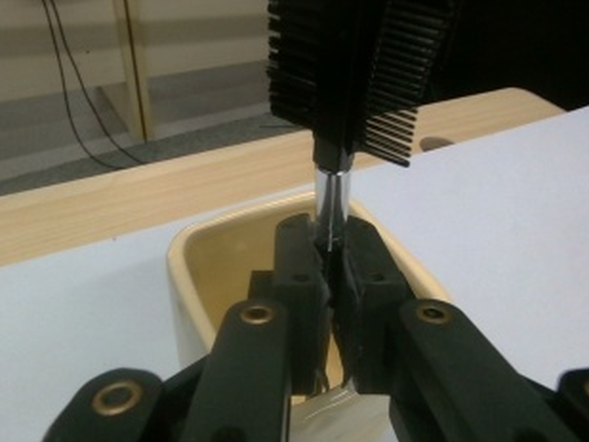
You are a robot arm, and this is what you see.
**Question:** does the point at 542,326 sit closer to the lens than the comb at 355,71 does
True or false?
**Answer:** False

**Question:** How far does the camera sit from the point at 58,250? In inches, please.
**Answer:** 11.5 inches

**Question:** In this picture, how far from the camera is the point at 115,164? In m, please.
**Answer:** 1.344 metres

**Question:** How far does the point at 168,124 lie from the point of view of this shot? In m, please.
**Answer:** 1.567 metres

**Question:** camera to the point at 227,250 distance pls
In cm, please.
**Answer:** 16.4 centimetres

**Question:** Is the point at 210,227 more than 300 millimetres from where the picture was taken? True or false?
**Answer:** False

